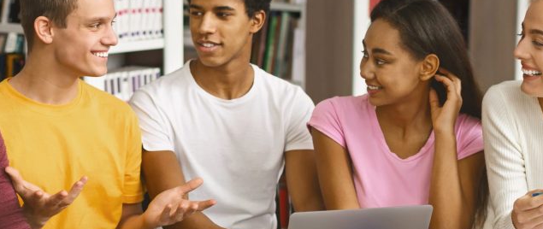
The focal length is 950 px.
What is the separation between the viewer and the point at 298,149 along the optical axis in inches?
95.3

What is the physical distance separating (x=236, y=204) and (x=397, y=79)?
1.77 ft

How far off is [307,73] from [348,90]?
23 cm

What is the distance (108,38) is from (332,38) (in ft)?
8.58

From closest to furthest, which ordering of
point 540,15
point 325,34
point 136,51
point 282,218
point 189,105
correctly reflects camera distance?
1. point 540,15
2. point 189,105
3. point 282,218
4. point 136,51
5. point 325,34

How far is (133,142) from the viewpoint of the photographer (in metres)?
2.15

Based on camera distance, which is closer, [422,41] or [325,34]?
[422,41]

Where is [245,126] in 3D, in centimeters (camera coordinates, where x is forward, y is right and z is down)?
(241, -7, 3)

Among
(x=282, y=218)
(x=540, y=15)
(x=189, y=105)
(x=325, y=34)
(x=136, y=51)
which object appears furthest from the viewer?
(x=325, y=34)

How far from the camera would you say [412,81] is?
219cm

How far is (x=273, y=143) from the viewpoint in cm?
243

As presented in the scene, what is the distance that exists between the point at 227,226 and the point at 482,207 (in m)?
0.63

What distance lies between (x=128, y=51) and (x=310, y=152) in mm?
1454

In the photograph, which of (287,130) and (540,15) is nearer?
(540,15)

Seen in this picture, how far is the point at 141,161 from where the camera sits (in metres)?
2.24

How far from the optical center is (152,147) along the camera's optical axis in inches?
89.1

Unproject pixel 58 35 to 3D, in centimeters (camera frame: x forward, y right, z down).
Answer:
(206, -47, -17)

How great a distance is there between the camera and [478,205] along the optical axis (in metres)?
2.19

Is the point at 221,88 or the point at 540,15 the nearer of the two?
the point at 540,15

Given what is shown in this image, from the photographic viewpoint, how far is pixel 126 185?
2.14 metres

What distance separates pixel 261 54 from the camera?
16.1 ft

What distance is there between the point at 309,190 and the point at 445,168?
1.28 ft

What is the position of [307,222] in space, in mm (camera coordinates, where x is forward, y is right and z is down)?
(1600, 60, 182)
